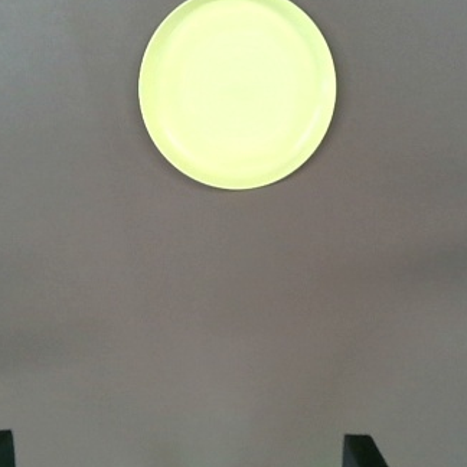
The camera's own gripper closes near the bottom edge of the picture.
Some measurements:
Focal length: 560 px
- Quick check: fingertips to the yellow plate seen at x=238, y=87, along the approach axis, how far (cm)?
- roughly 39.2cm
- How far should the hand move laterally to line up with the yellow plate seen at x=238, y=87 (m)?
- right 0.031m
